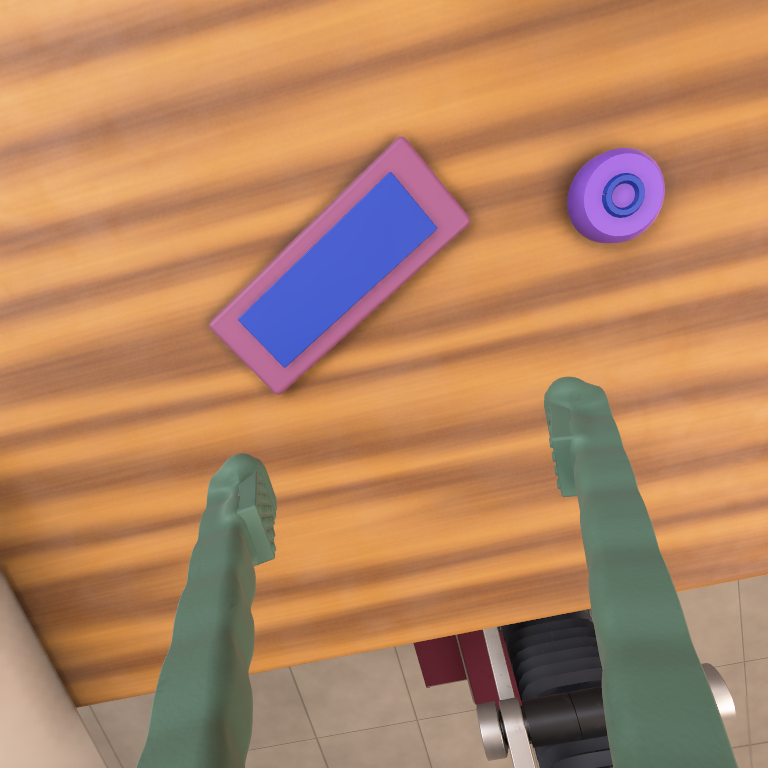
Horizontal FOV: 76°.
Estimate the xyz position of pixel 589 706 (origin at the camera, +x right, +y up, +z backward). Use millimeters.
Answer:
(218, -342, -519)

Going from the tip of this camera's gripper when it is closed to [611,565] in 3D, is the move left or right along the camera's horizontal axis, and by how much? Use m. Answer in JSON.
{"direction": "right", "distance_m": 0.030}

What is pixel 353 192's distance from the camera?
31.1 cm

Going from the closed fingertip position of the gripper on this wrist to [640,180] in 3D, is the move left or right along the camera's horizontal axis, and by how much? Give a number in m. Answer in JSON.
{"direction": "right", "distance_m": 0.147}

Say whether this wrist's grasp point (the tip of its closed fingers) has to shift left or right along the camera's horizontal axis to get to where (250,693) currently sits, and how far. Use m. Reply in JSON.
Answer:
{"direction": "left", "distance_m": 0.032}

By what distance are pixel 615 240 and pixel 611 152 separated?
52 mm

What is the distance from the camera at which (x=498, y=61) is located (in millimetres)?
297

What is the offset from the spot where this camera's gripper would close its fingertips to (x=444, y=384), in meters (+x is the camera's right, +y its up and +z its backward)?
(0.036, 0.022, -0.182)

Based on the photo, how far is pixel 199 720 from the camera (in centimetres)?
7.3

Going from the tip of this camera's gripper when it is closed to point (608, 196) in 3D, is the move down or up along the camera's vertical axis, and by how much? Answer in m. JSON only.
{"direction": "up", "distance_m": 0.136}

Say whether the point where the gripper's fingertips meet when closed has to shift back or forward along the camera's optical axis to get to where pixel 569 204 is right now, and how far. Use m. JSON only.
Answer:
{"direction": "forward", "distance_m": 0.143}

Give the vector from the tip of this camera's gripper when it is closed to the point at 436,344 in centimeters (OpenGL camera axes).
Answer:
(3.0, 5.0, -17.4)

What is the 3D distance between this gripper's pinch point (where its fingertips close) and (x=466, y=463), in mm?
209

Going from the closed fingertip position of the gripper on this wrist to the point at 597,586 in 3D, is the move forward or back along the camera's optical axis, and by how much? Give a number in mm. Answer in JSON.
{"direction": "back", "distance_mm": 94}

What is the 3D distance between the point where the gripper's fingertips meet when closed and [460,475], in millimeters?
212

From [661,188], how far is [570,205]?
0.052m

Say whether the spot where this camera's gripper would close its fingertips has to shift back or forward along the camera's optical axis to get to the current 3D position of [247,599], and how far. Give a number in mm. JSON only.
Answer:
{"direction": "back", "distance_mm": 57}

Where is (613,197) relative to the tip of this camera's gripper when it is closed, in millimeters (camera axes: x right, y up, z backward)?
(133, 137, -128)

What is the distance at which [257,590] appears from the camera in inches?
15.94

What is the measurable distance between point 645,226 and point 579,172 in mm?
53
